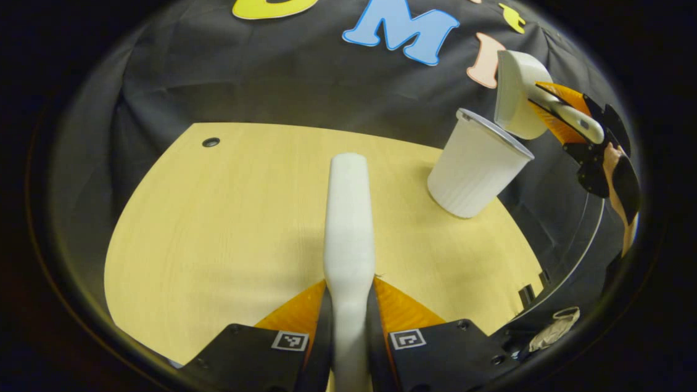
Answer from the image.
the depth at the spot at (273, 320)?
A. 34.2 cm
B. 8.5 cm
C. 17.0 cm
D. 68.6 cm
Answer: B.
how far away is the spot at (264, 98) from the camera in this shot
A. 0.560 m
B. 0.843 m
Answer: A.
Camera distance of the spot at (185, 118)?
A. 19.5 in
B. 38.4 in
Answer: A.
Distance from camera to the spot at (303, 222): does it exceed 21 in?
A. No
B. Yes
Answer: A.
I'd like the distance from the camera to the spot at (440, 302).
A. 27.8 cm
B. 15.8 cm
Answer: A.
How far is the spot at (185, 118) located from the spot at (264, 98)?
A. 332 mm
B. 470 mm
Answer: A.
